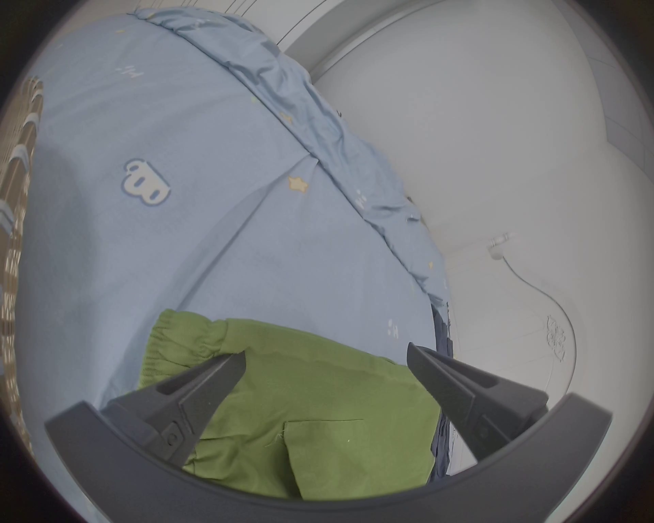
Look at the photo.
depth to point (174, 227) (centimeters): 11
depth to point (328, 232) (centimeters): 26
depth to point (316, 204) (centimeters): 27
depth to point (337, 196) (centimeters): 33
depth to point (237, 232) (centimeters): 15
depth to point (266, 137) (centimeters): 23
